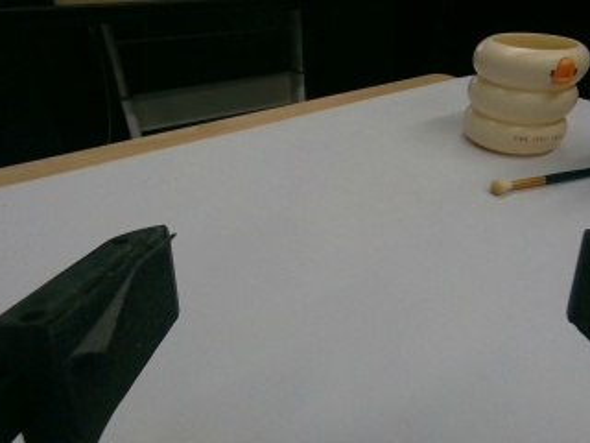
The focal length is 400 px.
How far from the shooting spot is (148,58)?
5.196 ft

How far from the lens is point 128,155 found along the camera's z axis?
0.462 m

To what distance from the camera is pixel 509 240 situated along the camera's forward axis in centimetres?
27.4

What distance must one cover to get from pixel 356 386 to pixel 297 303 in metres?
0.064

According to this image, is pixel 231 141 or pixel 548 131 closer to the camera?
pixel 548 131

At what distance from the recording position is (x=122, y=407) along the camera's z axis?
0.190 m

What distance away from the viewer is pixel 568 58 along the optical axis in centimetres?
32.3

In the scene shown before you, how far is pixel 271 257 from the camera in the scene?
0.276 m

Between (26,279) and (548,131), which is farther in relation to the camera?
(548,131)

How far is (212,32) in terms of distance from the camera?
1.630 meters

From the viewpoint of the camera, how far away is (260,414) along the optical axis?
18.3 centimetres

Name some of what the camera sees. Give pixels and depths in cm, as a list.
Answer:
- cup [526, 91]: 34.5 cm

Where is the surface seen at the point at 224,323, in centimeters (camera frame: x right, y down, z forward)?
(-3.9, 5.8, 22.9)

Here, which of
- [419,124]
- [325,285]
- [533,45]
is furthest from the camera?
[419,124]

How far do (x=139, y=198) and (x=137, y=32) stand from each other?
1430 mm

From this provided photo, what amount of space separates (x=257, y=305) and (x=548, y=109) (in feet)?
1.032

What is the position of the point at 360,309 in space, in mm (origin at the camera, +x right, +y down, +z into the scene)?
(39, 51, 232)

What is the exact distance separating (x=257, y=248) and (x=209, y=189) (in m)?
0.100
